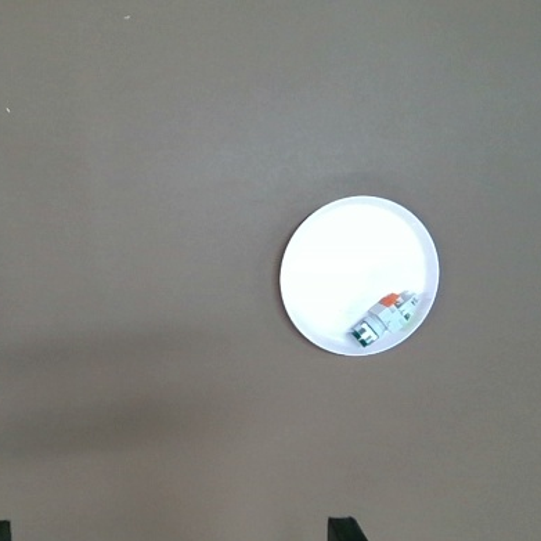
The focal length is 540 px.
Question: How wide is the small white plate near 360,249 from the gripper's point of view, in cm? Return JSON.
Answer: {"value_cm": 18.3}

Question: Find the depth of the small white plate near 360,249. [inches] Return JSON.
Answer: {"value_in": 24.6}

